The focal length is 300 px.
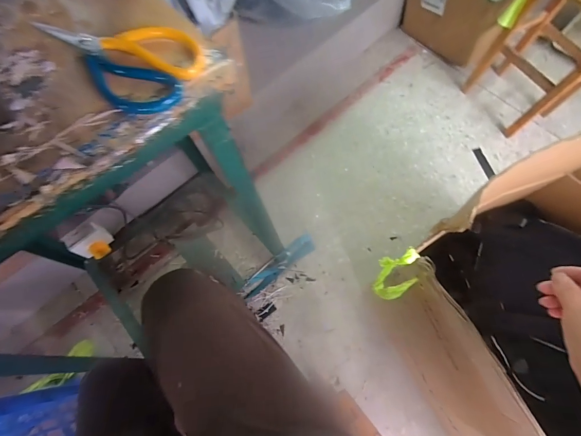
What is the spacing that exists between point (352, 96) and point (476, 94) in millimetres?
531

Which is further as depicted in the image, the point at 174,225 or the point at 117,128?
the point at 174,225

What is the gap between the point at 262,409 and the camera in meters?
0.372

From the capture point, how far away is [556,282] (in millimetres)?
339

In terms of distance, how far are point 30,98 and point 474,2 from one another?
1.370 meters

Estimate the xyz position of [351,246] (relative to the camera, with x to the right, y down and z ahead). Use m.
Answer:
(0.213, 0.099, 1.029)

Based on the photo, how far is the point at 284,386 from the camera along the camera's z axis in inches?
15.48

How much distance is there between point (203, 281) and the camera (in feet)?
1.406

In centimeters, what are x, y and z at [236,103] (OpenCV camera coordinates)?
(-15.6, -33.0, 85.8)

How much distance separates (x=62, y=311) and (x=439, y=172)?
1.499 m

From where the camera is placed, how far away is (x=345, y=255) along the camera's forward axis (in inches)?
40.07

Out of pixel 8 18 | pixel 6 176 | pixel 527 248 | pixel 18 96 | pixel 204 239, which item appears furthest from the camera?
pixel 204 239

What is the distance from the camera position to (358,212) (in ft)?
3.526

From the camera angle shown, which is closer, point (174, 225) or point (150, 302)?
point (150, 302)

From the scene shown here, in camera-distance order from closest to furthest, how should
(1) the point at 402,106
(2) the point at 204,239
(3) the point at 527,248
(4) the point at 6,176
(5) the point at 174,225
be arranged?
1. (4) the point at 6,176
2. (3) the point at 527,248
3. (2) the point at 204,239
4. (5) the point at 174,225
5. (1) the point at 402,106

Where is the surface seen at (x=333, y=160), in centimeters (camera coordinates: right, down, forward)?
(16.6, -22.2, 113.9)

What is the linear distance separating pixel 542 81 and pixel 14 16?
1.331 meters

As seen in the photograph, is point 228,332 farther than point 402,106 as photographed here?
No

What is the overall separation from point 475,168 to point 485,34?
1.637 ft

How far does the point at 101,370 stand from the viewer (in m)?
0.491

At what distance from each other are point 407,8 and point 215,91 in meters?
1.373

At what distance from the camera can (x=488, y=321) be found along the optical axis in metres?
0.696

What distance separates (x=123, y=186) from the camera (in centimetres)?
84.6
